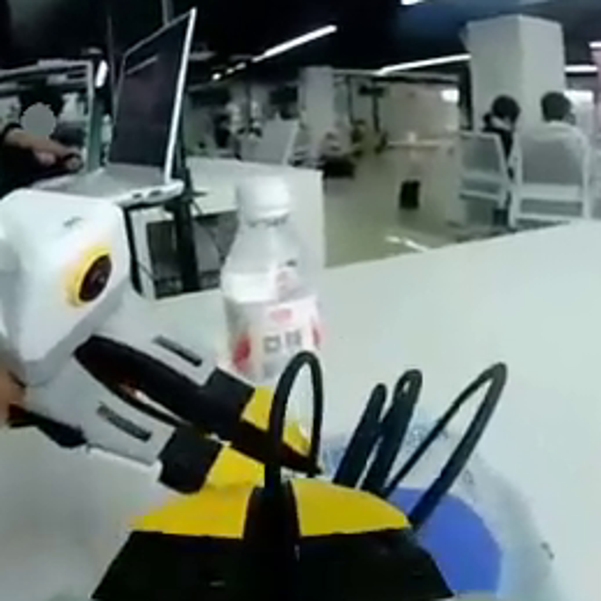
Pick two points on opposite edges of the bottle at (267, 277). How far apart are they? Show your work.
True span ≈ 5.0 cm
Edge pixels: (221, 284), (303, 273)
Span in pixels = √((303 - 221)² + (284 - 273)²) = 83 px
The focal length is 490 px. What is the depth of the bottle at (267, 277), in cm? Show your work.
Distance = focal length × true span / span in pixels = 490 × 5.0 / 83 = 29.5 cm
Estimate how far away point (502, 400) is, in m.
0.349
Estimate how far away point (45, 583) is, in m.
0.203
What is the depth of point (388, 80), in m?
4.852
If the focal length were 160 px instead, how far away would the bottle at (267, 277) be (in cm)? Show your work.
Distance = focal length × true span / span in pixels = 160 × 5.0 / 83 = 9.6 cm
